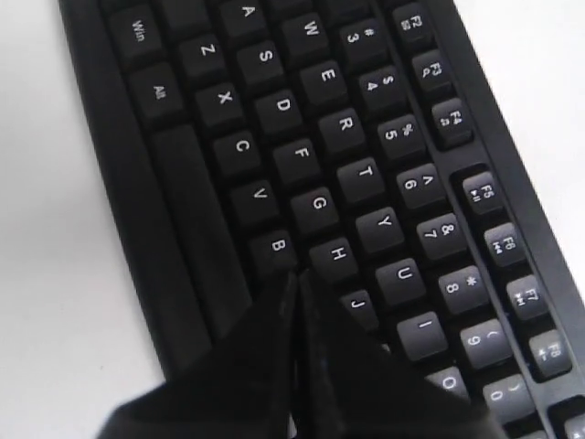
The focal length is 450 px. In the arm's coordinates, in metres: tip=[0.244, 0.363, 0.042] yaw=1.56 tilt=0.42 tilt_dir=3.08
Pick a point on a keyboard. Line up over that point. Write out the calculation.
Keyboard: at (275, 136)
Where the gripper would land: (291, 304)
Gap right in the picture ≈ -0.008 m
Gap up in the picture ≈ 0.060 m
Picture right, in the arm's axes = (cos(yaw), sin(yaw)) = (cos(1.56), sin(1.56)) = (0.011, 1.000)
Picture up, in the arm's axes = (-sin(yaw), cos(yaw)) = (-1.000, 0.011)
Move = gap right · picture right + gap up · picture up = -0.008 · (0.011, 1.000) + 0.060 · (-1.000, 0.011) = (-0.060, -0.007) m
Target = tip + move = (0.244, 0.363) + (-0.060, -0.007) = (0.184, 0.356) m
Length of the move = √((-0.060)² + (-0.007)²) = 0.060 m
Already lined up (within 0.02 m)? 0.060 ≥ 0.02, so no
